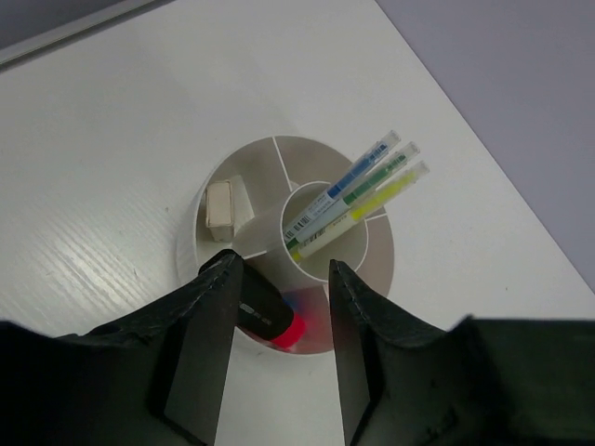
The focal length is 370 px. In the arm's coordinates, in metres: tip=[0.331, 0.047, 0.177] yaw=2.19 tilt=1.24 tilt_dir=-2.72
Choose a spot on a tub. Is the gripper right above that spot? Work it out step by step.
Tub: at (302, 160)
Spot straight below the gripper: (189, 302)
Gap right in the picture ≈ 0.062 m
Gap up in the picture ≈ 0.108 m
Picture right, in the arm's axes = (cos(yaw), sin(yaw)) = (cos(2.19), sin(2.19)) = (-0.580, 0.814)
Picture up, in the arm's axes = (-sin(yaw), cos(yaw)) = (-0.814, -0.580)
Move = gap right × picture right + gap up × picture up = 0.062 × (-0.580, 0.814) + 0.108 × (-0.814, -0.580) = (-0.124, -0.012) m
Target = tip + move = (0.331, 0.047) + (-0.124, -0.012) = (0.207, 0.035) m
Distance to move = √((-0.124)² + (-0.012)²) = 0.125 m
Lined up (within 0.02 m)? 0.125 ≥ 0.02, so no
